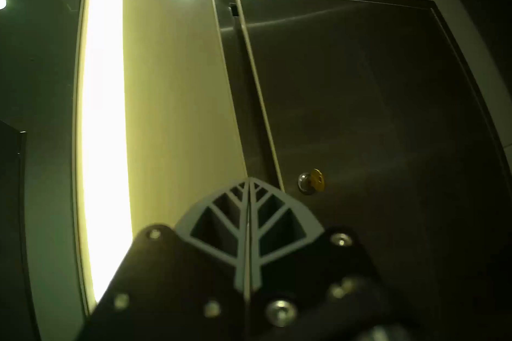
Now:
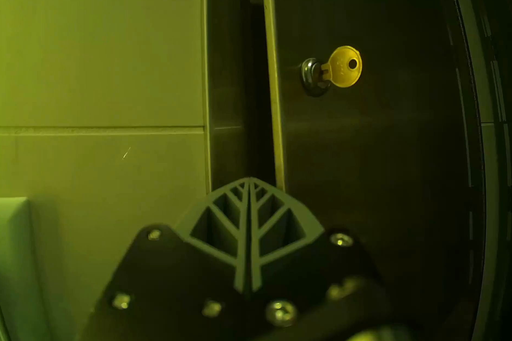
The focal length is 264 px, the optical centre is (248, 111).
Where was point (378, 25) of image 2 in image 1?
[356, 125]
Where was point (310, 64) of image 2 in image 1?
[302, 176]
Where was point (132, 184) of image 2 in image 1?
hidden
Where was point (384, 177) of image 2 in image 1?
[377, 230]
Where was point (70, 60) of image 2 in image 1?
[182, 201]
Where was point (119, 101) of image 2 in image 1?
hidden
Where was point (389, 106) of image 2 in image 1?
[374, 180]
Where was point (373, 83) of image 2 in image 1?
[356, 169]
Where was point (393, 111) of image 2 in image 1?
[379, 182]
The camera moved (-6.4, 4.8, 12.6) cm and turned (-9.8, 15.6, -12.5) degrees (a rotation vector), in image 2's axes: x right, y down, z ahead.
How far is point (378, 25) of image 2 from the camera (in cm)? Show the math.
In image 1: (356, 125)
Lens distortion: small
With the camera's turn undone = (356, 125) rotated by (9.8, -15.6, 12.5) degrees = (279, 94)
Shift in x = 279 − 378 = -99 px
Pixels from centre = 279 − 248 = 31 px
Depth = (focal length × move right − pixels from centre × move ahead) / shift = (264 × (-6.4) − 31 × 12.6) / (-99) = (-1689.6 − 390.6) / (-99) = -2080.2 / (-99) = 21.0 cm
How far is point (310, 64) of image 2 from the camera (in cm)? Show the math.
In image 1: (302, 176)
Lens distortion: small
With the camera's turn undone = (302, 176) rotated by (9.8, -15.6, 12.5) degrees = (219, 131)
Shift in x = 219 − 310 = -91 px
Pixels from centre = 219 − 248 = -29 px
Depth = (focal length × move right − pixels from centre × move ahead) / shift = (264 × (-6.4) − (-29) × 12.6) / (-91) = (-1689.6 − (-365.4)) / (-91) = -1324.2 / (-91) = 14.6 cm
